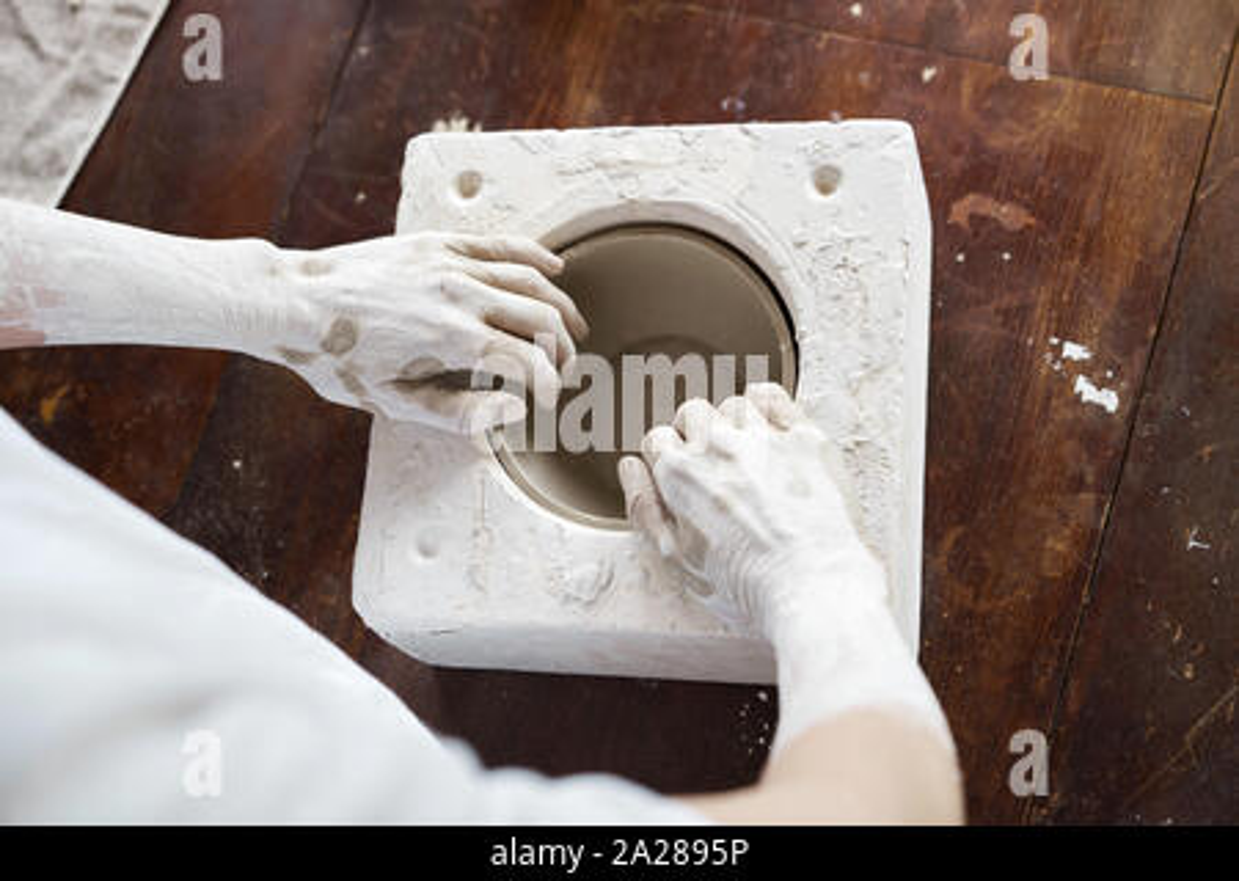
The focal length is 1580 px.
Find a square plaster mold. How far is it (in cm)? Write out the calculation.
Position in the image: (849, 386)
Endpoints: (425, 656), (887, 122)
Span in the image = √((887 - 425)² + (656 - 122)²) = 706 px
Physical span ≈ 36.6 cm
Distance from the camera = focal length × physical span / span in the image = 1580 × 36.6 / 706 = 81.9 cm
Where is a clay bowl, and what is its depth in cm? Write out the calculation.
Position in the image: (645, 326)
Endpoints: (532, 496), (733, 249)
Span in the image = √((733 - 532)² + (496 - 249)²) = 318 px
Physical span ≈ 18.7 cm
Distance from the camera = focal length × physical span / span in the image = 1580 × 18.7 / 318 = 92.9 cm
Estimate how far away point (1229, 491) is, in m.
0.89
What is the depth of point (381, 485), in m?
0.84
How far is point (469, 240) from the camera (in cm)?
83.4
